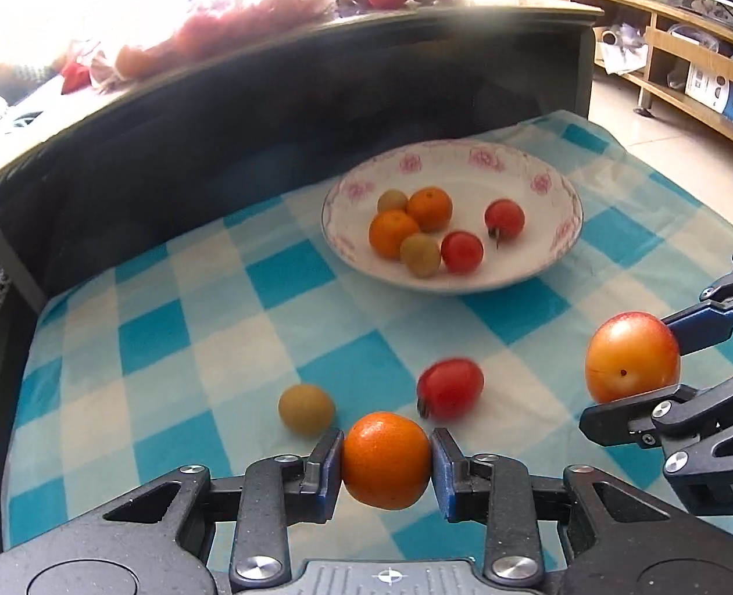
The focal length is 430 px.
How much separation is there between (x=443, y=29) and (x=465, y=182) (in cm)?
14.0

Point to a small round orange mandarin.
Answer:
(386,459)

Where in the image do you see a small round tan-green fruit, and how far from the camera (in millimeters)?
(307,409), 202 millimeters

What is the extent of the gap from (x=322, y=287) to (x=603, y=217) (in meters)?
0.220

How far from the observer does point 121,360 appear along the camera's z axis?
26.6 cm

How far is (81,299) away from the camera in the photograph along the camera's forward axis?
0.323 metres

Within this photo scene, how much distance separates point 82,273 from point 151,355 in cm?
14.9

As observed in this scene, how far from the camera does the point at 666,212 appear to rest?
285 mm

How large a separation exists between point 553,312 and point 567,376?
0.046 meters

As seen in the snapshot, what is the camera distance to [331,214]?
0.298m

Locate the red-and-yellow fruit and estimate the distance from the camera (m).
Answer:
(632, 357), 0.133 m

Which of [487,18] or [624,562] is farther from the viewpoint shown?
[487,18]

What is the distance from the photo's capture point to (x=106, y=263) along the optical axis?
0.342 meters

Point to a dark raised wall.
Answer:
(275, 144)

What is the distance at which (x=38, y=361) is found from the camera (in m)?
0.277

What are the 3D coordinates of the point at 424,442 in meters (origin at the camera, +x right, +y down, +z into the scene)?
(0.018, 0.045, 0.130)

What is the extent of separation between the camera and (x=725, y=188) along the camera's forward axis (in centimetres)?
78.2

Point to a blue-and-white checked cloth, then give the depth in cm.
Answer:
(170,348), 26.9 cm

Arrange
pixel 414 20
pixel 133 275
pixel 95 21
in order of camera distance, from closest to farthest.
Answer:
pixel 414 20 → pixel 133 275 → pixel 95 21

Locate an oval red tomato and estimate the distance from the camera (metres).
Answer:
(450, 387), 0.197 metres

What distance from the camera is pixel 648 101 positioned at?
1034 millimetres

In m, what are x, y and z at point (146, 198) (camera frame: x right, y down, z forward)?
(-0.184, -0.086, 0.324)

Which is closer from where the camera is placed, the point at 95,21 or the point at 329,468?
the point at 329,468
